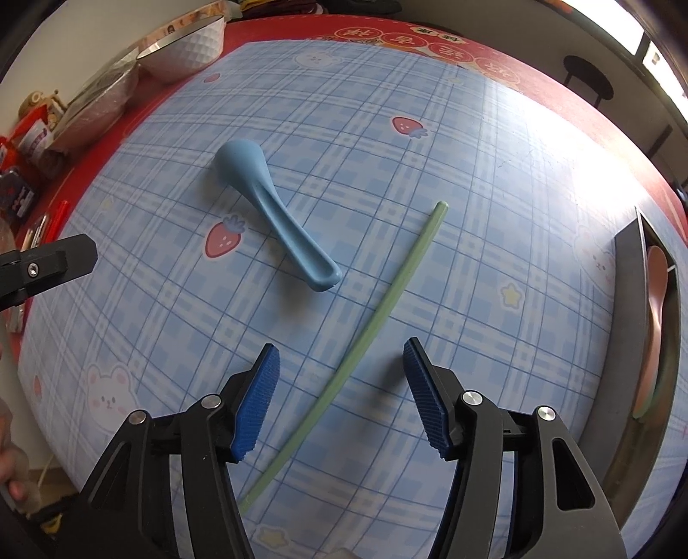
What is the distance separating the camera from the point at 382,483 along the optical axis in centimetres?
10.1

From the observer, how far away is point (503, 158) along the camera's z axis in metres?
0.165

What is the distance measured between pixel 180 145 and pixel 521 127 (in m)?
0.327

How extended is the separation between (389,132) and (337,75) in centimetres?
11.4

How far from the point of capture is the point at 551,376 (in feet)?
0.365

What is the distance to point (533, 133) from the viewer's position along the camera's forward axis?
179 millimetres

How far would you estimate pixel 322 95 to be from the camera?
7.74 inches

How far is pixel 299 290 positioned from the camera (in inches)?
5.36

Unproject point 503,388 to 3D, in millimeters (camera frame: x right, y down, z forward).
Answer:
(86, 54, 113)

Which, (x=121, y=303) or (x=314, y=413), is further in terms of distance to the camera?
(x=121, y=303)

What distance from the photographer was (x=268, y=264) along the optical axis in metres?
0.142

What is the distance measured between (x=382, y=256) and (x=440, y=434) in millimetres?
95

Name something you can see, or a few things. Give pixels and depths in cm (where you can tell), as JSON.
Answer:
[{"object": "desk", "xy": [430, 129], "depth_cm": 17.5}, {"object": "pink spoon", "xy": [656, 301]}, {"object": "blue spoon", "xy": [275, 215], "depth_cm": 14.4}, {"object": "tray", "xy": [624, 267]}, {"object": "green chopstick", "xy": [379, 314], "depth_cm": 12.9}]

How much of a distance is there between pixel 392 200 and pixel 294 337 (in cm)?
9.7

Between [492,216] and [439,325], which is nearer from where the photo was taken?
[439,325]

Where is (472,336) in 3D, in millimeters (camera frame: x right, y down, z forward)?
(69, 26, 123)

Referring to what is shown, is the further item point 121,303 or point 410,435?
point 121,303

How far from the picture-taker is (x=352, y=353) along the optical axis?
124 mm
